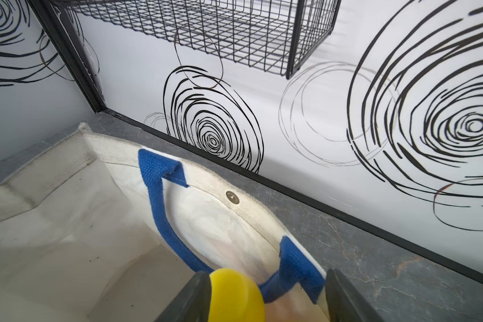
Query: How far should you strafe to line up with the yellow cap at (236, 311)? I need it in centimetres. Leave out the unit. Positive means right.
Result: -1.7
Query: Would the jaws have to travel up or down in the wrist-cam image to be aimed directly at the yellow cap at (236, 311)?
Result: down
